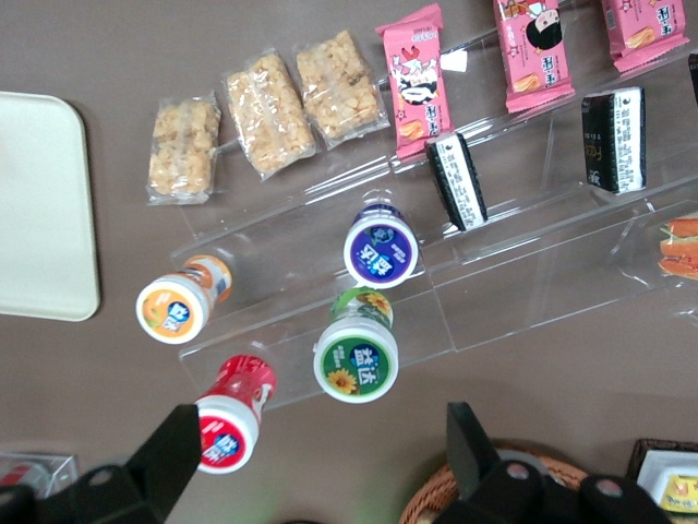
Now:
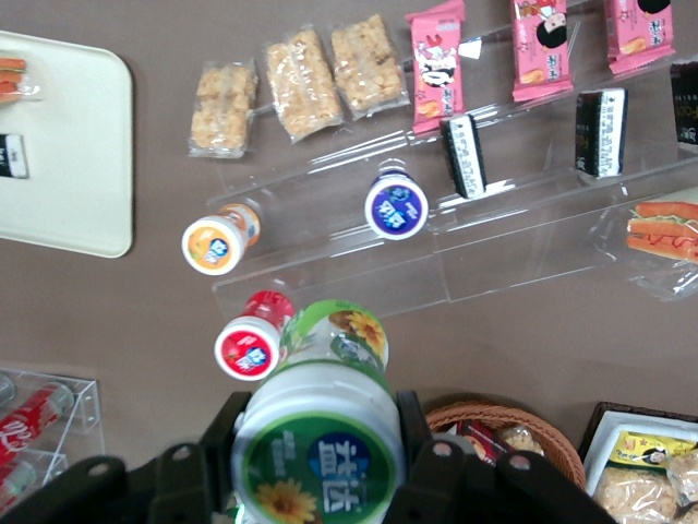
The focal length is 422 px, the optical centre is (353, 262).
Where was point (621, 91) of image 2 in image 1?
[636, 90]
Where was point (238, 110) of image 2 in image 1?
[199, 150]
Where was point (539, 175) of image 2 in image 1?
[545, 193]
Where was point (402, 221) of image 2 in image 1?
[389, 266]
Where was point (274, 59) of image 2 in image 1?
[235, 90]
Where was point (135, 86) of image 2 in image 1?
[88, 131]
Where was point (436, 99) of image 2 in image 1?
[419, 119]
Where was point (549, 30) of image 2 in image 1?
[540, 29]
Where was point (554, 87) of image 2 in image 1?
[553, 93]
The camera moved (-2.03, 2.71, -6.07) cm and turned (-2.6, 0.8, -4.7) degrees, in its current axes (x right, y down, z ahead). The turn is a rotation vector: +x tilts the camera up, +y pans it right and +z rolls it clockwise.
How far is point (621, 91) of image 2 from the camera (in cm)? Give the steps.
Same point in image 1: (636, 90)
Lens distortion: small
With the camera's turn undone = (636, 90) rotated by (2.6, -0.8, 4.7) degrees = (647, 93)
Disparity in x = 647 − 621 = 26 px
Pixels from centre = 647 − 353 = 294 px
Depth = (focal length × move right − pixels from centre × move ahead) ÷ disparity = (422 × (-2.03) − 294 × (-6.07)) ÷ 26 = (-856.66 − (-1784.58)) ÷ 26 = 927.92 ÷ 26 = 35.7 cm
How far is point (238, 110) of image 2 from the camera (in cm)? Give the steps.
Same point in image 1: (199, 150)
Lens distortion: small
With the camera's turn undone = (199, 150) rotated by (2.6, -0.8, 4.7) degrees = (201, 116)
Disparity in x = 201 − 238 = -37 px
Pixels from centre = 201 − 353 = -152 px
Depth = (focal length × move right − pixels from centre × move ahead) ÷ disparity = (422 × (-2.03) − (-152) × (-6.07)) ÷ (-37) = (-856.66 − 922.64) ÷ (-37) = -1779.3 ÷ (-37) = 48.1 cm
